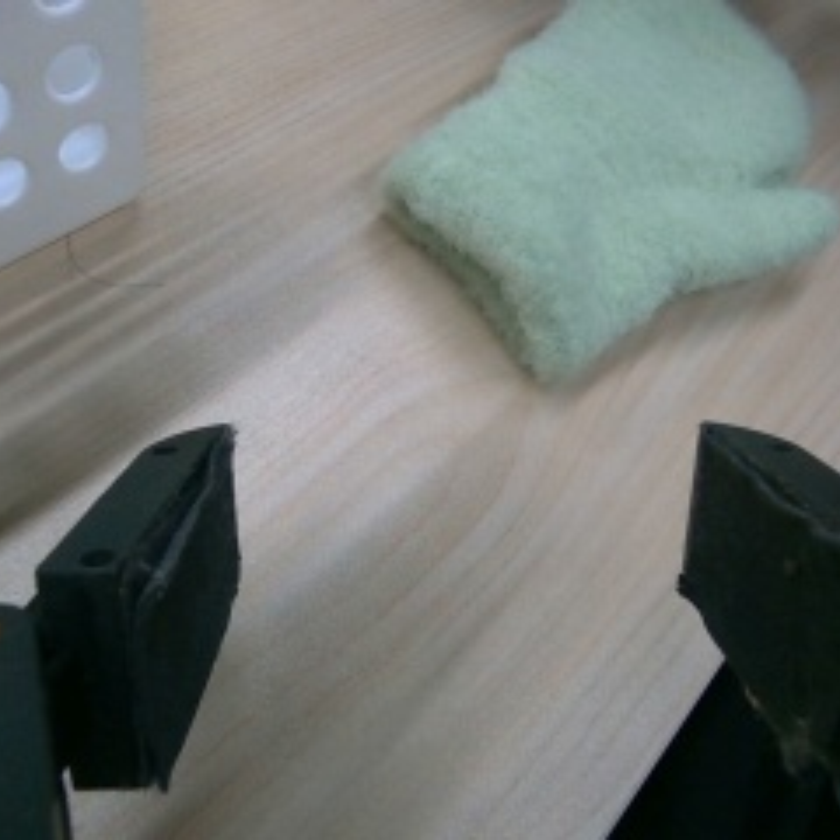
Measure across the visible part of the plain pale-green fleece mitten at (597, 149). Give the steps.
Real size ≈ 6.9 cm
Endpoints: (511, 51), (716, 286)
Size in pixels = √((716 − 511)² + (286 − 51)²) = 312 px
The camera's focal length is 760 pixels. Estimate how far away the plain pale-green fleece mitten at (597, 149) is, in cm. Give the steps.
Depth = focal length × real size / size in pixels = 760 × 6.9 / 312 = 16.8 cm
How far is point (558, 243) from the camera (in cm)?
14.3
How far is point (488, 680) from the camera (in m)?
0.123
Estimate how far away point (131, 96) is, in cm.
12.6
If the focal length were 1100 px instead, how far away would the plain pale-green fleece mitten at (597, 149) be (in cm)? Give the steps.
Depth = focal length × real size / size in pixels = 1100 × 6.9 / 312 = 24.3 cm
